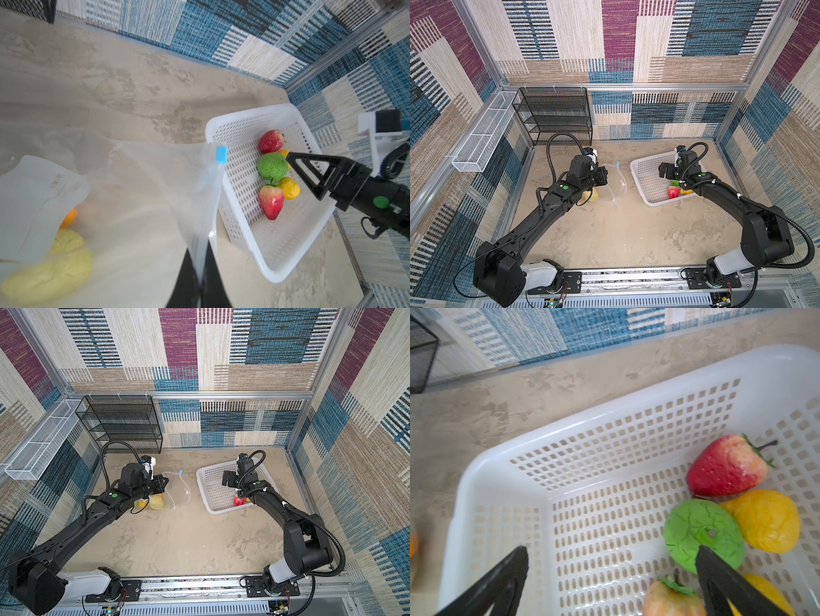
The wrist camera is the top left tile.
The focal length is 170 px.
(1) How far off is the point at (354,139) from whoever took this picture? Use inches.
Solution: 23.7 in
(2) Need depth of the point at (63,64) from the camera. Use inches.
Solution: 11.9 in
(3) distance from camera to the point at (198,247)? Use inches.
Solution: 3.2 in
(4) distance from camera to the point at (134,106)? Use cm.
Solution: 34.8 cm
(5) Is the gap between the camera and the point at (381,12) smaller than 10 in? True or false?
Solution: false
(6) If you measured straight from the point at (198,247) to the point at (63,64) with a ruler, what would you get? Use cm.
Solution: 38.7 cm
